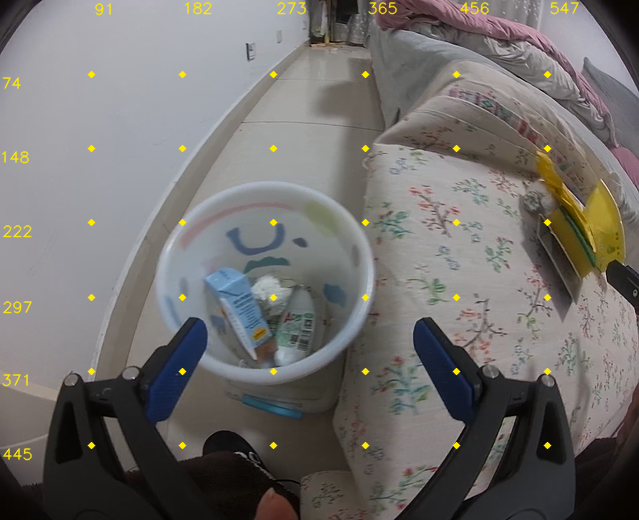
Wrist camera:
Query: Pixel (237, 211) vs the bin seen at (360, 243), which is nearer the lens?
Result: The bin seen at (360, 243).
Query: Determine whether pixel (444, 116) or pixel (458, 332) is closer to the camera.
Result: Pixel (458, 332).
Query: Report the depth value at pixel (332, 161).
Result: 73.8 centimeters.
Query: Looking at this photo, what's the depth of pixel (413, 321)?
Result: 15.4 centimeters.
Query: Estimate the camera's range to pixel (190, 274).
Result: 23.2 centimeters.
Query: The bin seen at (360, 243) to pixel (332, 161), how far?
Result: 60.0 centimeters.
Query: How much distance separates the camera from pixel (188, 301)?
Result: 22.0 centimeters.
